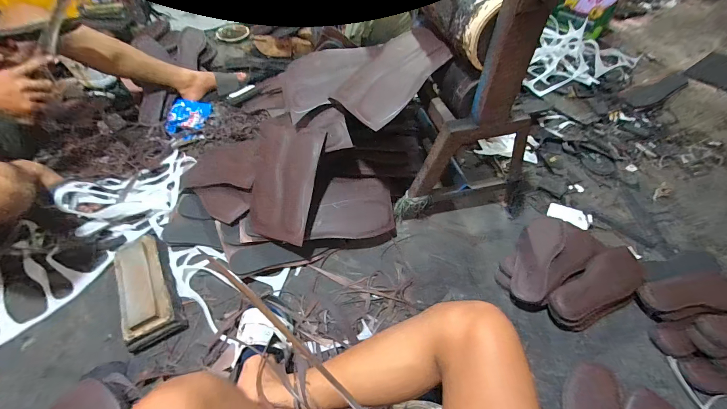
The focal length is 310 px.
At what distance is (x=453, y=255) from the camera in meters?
0.774

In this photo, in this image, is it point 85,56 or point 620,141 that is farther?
point 620,141

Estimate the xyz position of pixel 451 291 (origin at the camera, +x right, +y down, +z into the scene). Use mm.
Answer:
(198, 195, 700)

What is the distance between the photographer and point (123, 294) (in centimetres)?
63.7

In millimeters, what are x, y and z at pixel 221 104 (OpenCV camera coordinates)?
(-511, -362, 1118)

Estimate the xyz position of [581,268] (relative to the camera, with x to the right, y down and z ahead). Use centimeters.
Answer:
(48.5, 14.3, 69.1)

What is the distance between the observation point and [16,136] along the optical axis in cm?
80.2

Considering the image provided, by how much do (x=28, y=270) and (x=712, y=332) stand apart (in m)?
1.452

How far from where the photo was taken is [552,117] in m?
1.102

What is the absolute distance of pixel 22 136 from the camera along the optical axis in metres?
0.819

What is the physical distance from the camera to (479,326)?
1.265 ft

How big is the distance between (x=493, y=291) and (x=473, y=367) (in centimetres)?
35.3

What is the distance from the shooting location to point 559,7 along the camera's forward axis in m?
1.450

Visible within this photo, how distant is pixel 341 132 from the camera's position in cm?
69.1

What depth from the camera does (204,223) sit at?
0.771 meters

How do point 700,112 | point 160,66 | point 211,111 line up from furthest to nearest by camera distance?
point 700,112 → point 211,111 → point 160,66

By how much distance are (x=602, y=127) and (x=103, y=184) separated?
1594 millimetres

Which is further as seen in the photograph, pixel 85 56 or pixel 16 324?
pixel 85 56

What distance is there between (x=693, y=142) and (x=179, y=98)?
183.9 centimetres

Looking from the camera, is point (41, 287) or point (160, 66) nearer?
point (41, 287)

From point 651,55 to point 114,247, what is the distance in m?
2.160

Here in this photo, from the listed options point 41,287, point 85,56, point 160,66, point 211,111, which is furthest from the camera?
point 211,111

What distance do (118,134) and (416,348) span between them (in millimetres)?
1085
